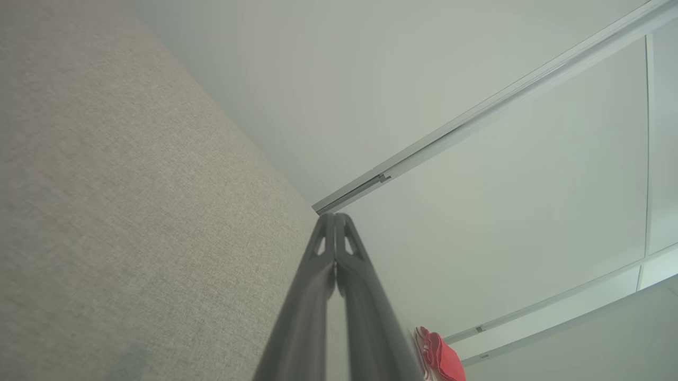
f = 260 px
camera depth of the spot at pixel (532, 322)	112.2cm
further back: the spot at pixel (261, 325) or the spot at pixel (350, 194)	the spot at pixel (350, 194)
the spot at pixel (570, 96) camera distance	67.1cm
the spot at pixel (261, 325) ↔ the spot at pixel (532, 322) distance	135.7cm
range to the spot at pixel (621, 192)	83.7cm
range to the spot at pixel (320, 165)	74.3cm
